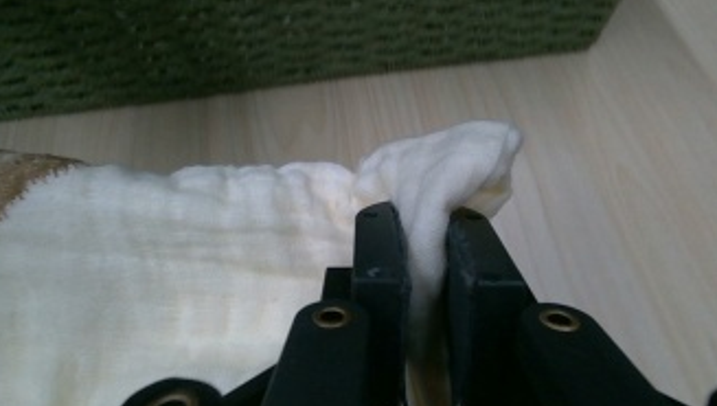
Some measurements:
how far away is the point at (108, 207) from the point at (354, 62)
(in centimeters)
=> 22.1 centimeters or so.
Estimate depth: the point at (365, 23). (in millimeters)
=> Roughly 259 millimeters.
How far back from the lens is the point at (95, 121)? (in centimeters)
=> Roughly 28.2 centimeters from the viewpoint.
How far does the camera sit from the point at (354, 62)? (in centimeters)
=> 28.4 centimeters from the camera.
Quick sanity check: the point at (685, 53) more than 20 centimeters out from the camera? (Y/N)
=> Y
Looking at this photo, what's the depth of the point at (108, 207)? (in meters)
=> Estimated at 0.084 meters.
